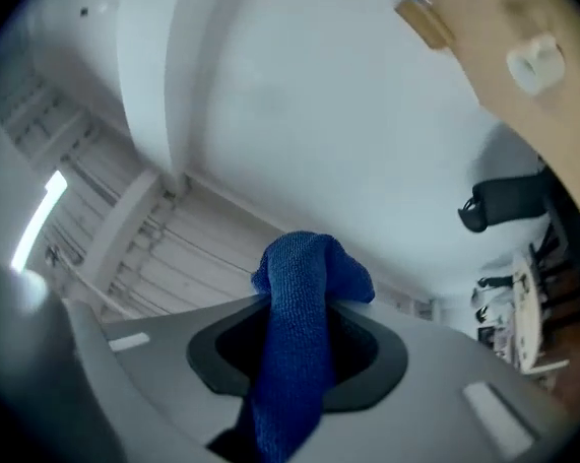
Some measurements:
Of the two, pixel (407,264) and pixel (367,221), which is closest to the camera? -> pixel (367,221)
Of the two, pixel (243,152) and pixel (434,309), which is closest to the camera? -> pixel (243,152)
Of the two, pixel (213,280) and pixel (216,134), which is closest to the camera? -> pixel (216,134)
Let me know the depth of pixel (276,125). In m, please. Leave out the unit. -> 0.79
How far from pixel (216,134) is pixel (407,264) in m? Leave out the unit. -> 2.52
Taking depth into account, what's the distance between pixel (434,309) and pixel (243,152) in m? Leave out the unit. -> 5.23
